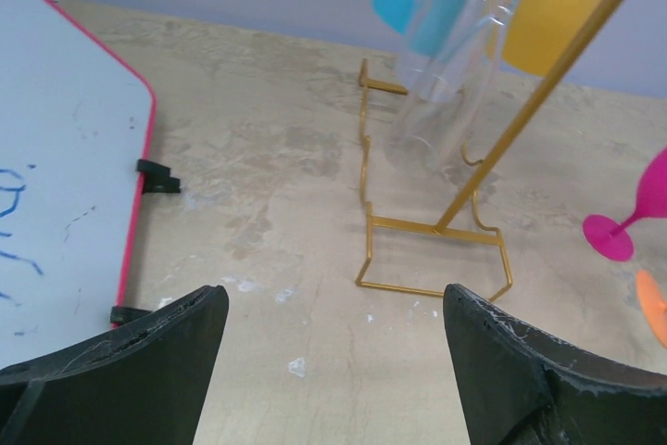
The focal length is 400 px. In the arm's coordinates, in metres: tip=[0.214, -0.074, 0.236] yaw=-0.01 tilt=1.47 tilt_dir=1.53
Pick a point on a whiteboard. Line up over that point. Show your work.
Whiteboard: pixel (55, 104)
Where the gripper would land: (283, 418)
Gap right in the image ≈ -0.219 m
Gap up in the image ≈ 0.210 m
Image right, in the arm's axes = (cos(yaw), sin(yaw)) = (cos(-0.01), sin(-0.01)) = (1.000, -0.010)
Image up, in the arm's axes = (-sin(yaw), cos(yaw)) = (0.010, 1.000)
Move = gap right × image right + gap up × image up = -0.219 × (1.000, -0.010) + 0.210 × (0.010, 1.000) = (-0.217, 0.212) m
Target = tip + move = (0.214, -0.074) + (-0.217, 0.212) = (-0.003, 0.138) m
Length of the move = √((-0.217)² + 0.212²) = 0.303 m
Lined up already (within 0.02 m)? 0.303 ≥ 0.02, so no
